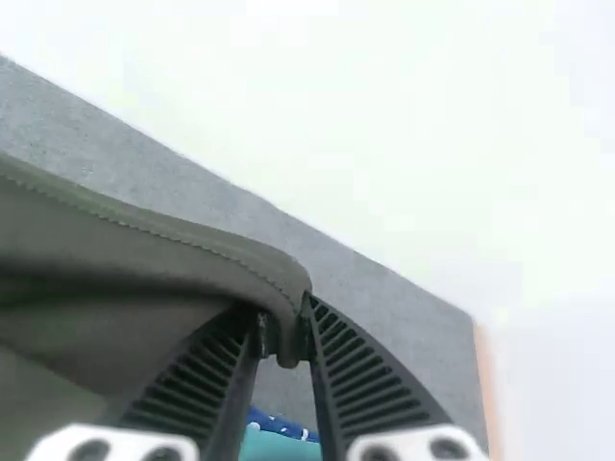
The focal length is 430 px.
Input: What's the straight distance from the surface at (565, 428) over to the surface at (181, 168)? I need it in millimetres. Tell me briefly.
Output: Roughly 598 mm in a straight line.
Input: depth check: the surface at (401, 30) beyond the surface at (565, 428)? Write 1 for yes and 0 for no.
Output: 0
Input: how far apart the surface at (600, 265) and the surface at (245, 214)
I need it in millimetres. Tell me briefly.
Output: Roughly 484 mm.
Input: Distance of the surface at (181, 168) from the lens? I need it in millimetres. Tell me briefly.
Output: That's 536 mm.
